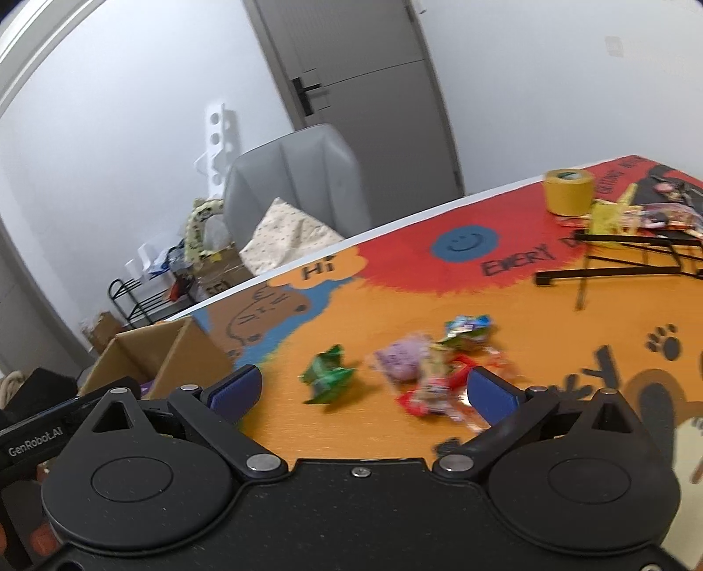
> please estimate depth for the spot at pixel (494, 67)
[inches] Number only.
39.6
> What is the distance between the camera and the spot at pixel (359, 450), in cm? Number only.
24.4
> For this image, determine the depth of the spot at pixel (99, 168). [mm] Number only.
1532
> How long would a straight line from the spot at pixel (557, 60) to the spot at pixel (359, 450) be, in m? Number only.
1.073
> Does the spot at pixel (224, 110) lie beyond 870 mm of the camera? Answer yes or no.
yes
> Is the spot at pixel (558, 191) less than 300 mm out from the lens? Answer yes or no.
no
